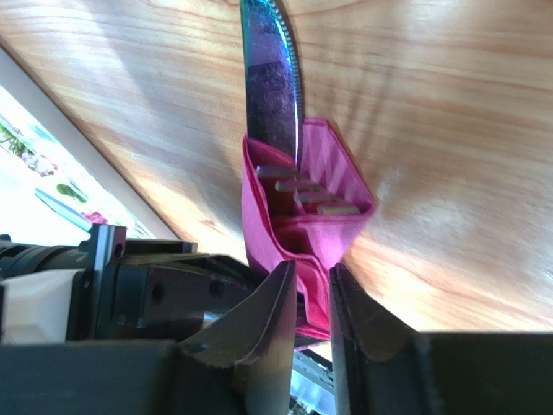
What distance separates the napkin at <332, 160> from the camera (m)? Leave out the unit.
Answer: 0.124
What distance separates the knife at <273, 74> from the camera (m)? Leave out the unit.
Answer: 0.110
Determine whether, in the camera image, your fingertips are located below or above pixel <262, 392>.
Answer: above
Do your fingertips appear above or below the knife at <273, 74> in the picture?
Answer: below
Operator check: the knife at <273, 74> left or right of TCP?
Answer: left
